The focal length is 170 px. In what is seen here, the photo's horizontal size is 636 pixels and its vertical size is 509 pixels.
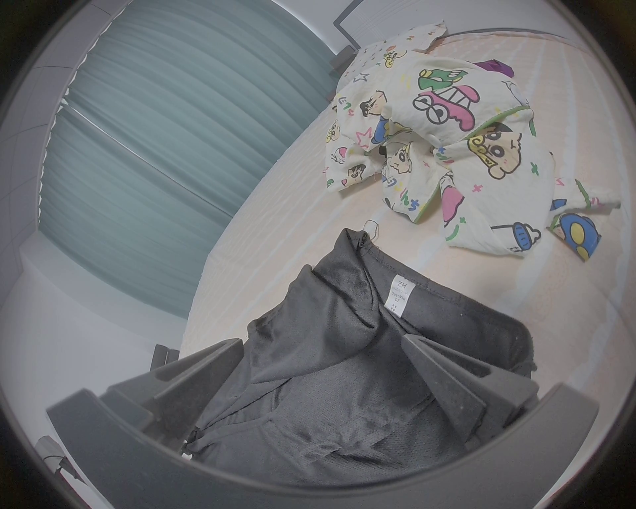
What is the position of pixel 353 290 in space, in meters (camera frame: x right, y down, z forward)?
(0.035, 0.034, 0.162)

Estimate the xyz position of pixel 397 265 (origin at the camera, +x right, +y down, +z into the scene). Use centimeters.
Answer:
(7.1, 0.9, 14.5)

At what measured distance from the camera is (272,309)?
0.242 metres

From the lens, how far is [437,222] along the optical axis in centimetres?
13.8

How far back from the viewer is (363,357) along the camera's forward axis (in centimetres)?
11.7

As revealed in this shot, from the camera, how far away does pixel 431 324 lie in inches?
4.03

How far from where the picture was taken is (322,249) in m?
0.242

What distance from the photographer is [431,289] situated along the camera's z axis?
4.55 inches

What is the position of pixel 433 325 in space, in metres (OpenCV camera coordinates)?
(0.081, 0.049, 0.101)

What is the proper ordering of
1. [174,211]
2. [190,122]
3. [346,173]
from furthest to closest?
1. [174,211]
2. [190,122]
3. [346,173]

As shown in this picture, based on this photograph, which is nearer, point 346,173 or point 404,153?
point 404,153

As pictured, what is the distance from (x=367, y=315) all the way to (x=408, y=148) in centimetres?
15.1

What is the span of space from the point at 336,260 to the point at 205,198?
5.155 feet

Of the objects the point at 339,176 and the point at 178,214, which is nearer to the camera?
the point at 339,176

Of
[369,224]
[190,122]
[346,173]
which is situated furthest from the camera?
[190,122]

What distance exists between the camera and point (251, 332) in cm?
21.0

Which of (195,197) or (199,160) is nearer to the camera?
(199,160)

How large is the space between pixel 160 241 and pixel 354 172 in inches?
77.08

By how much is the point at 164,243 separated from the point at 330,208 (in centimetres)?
189.2

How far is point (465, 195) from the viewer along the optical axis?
0.311 feet

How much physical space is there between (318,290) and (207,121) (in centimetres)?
158.6

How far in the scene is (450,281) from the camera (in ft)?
0.361

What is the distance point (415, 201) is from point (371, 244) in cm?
6.2
